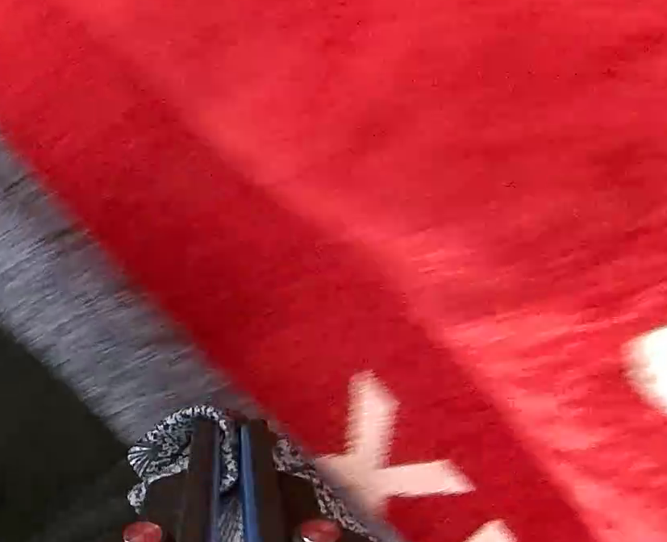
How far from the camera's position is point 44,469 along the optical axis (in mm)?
139

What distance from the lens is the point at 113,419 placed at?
0.146m

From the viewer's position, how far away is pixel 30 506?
0.136 m

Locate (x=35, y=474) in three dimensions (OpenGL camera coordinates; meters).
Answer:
(-0.100, -0.070, -0.138)

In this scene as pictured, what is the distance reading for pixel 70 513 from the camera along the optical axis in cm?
13.8

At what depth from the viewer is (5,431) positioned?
0.136 metres

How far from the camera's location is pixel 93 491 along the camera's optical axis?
14.1 cm

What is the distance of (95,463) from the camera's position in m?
0.143

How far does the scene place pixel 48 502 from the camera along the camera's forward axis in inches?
5.43

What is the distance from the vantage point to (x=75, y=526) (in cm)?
13.6
